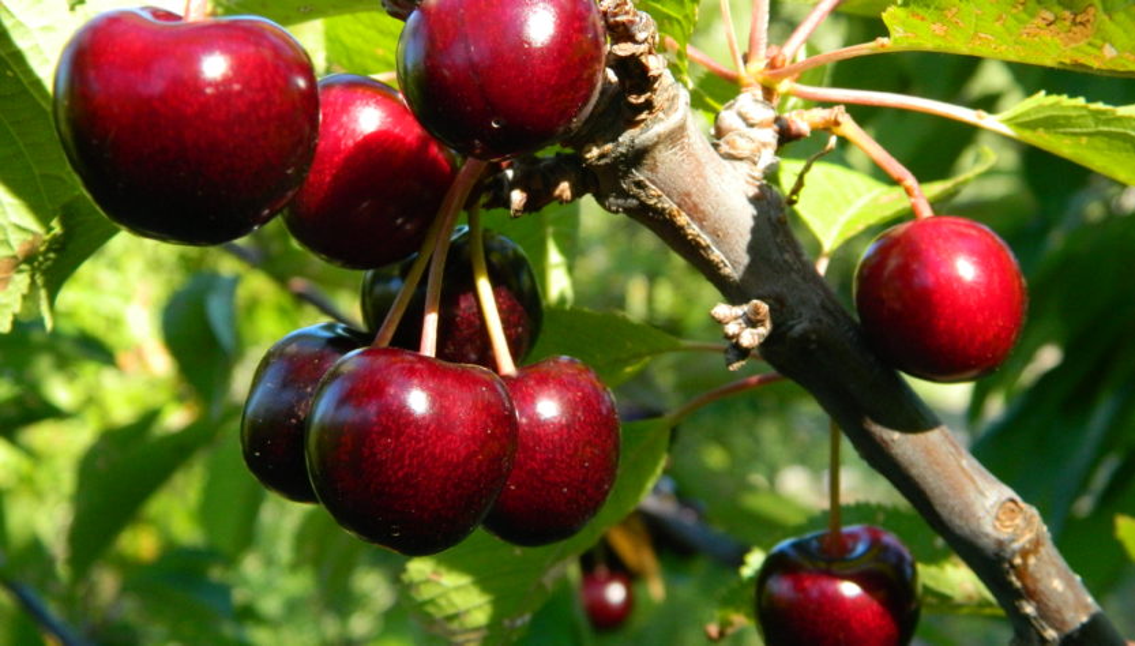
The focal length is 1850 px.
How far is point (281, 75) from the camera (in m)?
0.175
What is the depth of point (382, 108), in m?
0.206
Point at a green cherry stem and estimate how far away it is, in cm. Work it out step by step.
Location: (443, 248)
Edge pixels: (421, 352), (469, 157)
Size in the image = √((469 - 421)² + (352 - 157)²) = 201 px
Real size ≈ 2.2 cm
Depth = focal length × real size / size in the image = 1850 × 2.2 / 201 = 20.2 cm
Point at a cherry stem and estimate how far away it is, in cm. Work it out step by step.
Location: (902, 104)
Edge pixels: (788, 87), (1017, 136)
Size in the image = √((1017 - 788)² + (136 - 87)²) = 234 px
Real size ≈ 2.8 cm
Depth = focal length × real size / size in the image = 1850 × 2.8 / 234 = 22.1 cm
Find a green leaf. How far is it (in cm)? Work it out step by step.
Location: (860, 198)
Edge pixels: (797, 206), (991, 165)
Size in the image = √((991 - 797)² + (206 - 165)²) = 198 px
Real size ≈ 2.9 cm
Depth = focal length × real size / size in the image = 1850 × 2.9 / 198 = 27.1 cm
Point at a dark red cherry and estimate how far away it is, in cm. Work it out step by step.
Location: (185, 121)
Edge pixels: (55, 89), (314, 151)
Size in the image = √((314 - 55)² + (151 - 89)²) = 266 px
Real size ≈ 2.5 cm
Depth = focal length × real size / size in the image = 1850 × 2.5 / 266 = 17.4 cm
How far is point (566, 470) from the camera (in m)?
0.201
